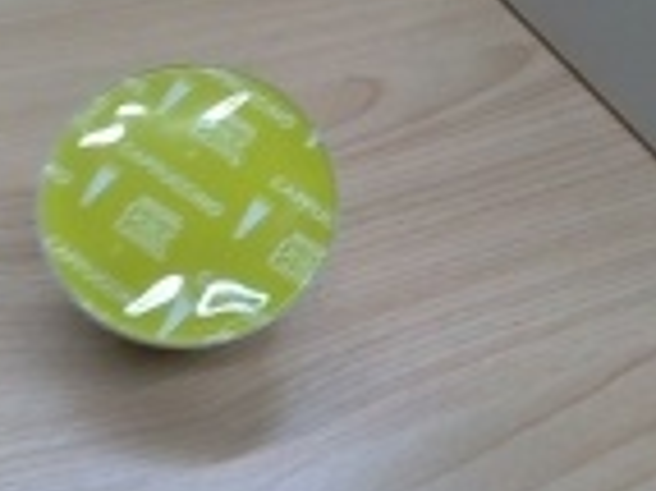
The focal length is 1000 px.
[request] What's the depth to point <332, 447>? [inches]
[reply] ~7.5 inches
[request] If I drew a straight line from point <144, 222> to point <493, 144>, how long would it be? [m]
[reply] ~0.113 meters
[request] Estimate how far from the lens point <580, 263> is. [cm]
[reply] ~23.2 centimeters
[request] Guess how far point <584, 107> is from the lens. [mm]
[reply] ~271 millimeters
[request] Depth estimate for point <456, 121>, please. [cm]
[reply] ~25.8 centimeters
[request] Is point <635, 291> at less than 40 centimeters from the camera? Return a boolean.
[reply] true
